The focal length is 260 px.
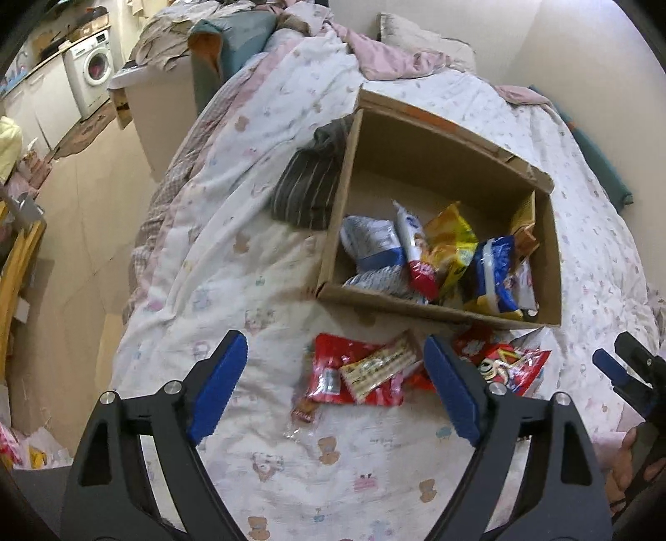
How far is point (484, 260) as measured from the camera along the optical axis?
0.766 ft

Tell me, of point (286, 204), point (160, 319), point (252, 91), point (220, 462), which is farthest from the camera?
point (252, 91)

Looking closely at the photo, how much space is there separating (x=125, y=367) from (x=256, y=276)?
181 millimetres

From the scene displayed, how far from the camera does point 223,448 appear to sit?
171 mm

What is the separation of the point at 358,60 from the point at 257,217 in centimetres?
66.3

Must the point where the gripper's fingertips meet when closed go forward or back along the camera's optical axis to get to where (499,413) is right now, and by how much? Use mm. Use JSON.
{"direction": "back", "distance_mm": 75}

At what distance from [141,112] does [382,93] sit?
0.72 metres

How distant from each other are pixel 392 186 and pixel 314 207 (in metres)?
0.11

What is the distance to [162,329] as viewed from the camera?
0.733 ft

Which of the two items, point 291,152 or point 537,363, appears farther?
point 291,152

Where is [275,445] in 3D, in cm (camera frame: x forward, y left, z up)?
(18.3, 5.3, -15.8)

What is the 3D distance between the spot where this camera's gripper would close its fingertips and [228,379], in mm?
60

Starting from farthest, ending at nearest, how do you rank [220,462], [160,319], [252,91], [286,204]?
[252,91] → [286,204] → [160,319] → [220,462]

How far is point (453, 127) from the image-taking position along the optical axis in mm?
370

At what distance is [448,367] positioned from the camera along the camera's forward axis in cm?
8.4

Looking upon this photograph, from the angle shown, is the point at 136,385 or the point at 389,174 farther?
the point at 389,174

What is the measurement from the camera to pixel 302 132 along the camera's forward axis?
15.63 inches

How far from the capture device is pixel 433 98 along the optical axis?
57.3 centimetres

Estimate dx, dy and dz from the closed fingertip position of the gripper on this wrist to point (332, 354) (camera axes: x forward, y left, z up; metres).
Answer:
(0.091, 0.002, -0.044)

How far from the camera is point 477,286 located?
23.4cm

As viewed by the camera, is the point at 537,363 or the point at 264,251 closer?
the point at 537,363

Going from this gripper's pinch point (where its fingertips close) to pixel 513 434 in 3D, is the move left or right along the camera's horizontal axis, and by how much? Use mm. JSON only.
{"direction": "right", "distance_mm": 50}

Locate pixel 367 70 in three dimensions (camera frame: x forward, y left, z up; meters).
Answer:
(0.591, -0.098, 0.581)

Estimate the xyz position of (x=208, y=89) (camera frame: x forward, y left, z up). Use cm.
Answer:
(33.4, 22.4, 31.6)

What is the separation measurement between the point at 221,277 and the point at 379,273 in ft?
0.54

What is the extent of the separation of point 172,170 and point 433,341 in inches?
16.56

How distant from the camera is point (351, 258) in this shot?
281 mm
